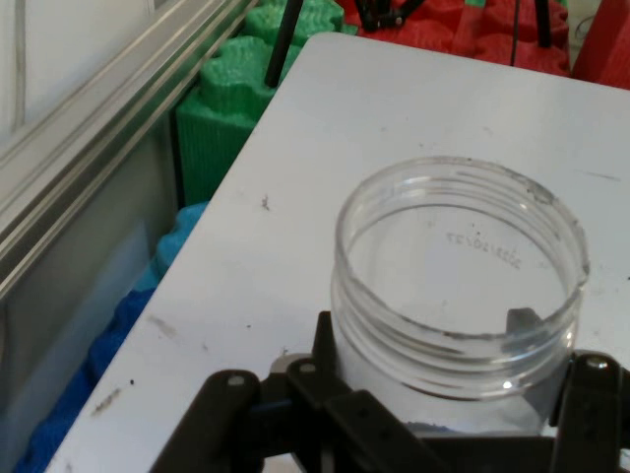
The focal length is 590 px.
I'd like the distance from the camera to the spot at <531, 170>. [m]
Estimated at 0.503 m.

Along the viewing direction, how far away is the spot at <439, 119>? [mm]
Estimated at 550 mm.

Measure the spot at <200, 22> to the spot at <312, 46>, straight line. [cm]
It's about 14.6 cm.

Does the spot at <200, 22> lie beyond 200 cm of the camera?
no

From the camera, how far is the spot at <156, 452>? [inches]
That's 11.9 in.

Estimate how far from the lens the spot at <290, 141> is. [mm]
505 mm from the camera.

